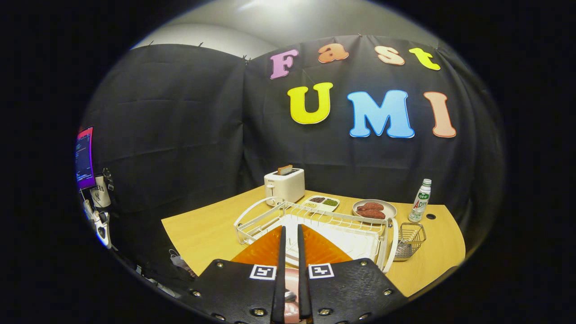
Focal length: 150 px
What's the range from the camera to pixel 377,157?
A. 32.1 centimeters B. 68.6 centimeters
B. 68.6 centimeters
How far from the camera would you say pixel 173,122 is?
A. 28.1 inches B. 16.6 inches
A. 28.1 inches
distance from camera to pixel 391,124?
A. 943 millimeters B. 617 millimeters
B. 617 millimeters
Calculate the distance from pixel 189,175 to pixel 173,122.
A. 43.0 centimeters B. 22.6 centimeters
A. 43.0 centimeters
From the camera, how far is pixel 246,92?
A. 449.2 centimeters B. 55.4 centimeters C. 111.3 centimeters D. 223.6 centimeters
C. 111.3 centimeters
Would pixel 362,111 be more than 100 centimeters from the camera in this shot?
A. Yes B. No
B. No
